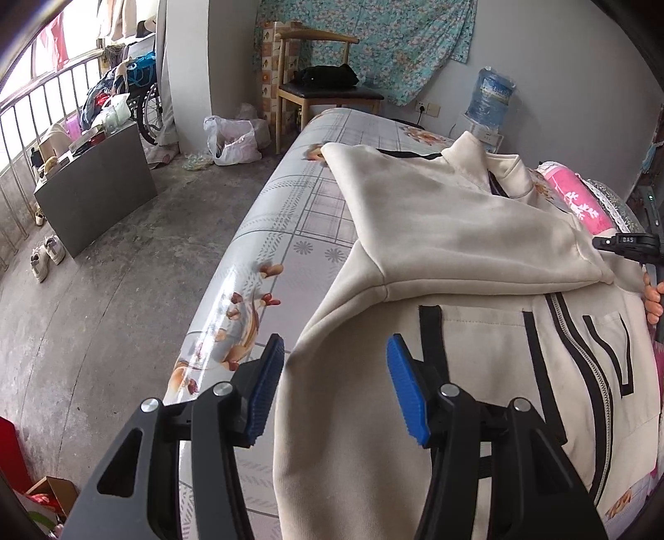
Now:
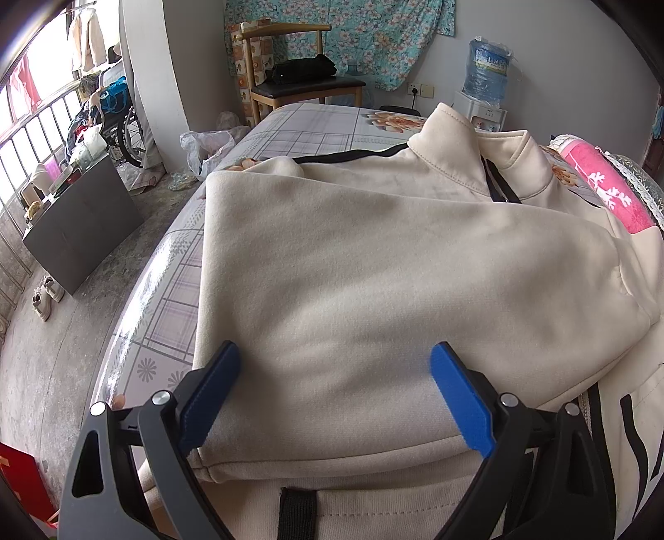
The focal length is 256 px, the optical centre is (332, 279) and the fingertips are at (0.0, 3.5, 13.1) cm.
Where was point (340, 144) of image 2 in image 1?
[392, 146]
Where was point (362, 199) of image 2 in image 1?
[422, 178]
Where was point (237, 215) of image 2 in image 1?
[362, 170]
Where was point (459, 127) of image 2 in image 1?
[476, 148]
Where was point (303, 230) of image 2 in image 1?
[397, 185]
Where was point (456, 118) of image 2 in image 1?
[473, 142]
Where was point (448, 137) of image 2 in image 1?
[469, 153]
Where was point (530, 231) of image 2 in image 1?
[515, 211]
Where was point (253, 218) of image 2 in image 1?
[370, 173]
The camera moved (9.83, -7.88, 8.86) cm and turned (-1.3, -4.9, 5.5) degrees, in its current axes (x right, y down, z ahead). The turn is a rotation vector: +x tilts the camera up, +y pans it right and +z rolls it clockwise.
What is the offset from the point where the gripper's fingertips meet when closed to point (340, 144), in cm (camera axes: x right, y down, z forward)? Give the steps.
Match in image 1: (392, 146)
Lens distortion: too large to triangulate
Estimated depth ≈ 26.5 cm
Right of the camera ≈ 1.0 cm
Down from the camera ≈ -15.5 cm
From the fingertips = (right, down, depth) − fingertips = (1.0, -15.5, 26.5) − (0.0, 3.5, 13.1) = (1.0, -19.0, 13.4) cm
Would closing now pinch that exact spot? no
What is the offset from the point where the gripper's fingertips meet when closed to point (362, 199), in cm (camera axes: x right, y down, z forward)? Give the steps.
Match in image 1: (422, 178)
Lens distortion: too large to triangulate
Estimated depth ≈ 15.1 cm
Right of the camera ≈ 1.8 cm
Down from the camera ≈ -4.9 cm
From the fingertips = (right, down, depth) − fingertips = (1.8, -4.9, 15.1) − (0.0, 3.5, 13.1) = (1.8, -8.4, 2.0) cm
Would closing now pinch that exact spot? no
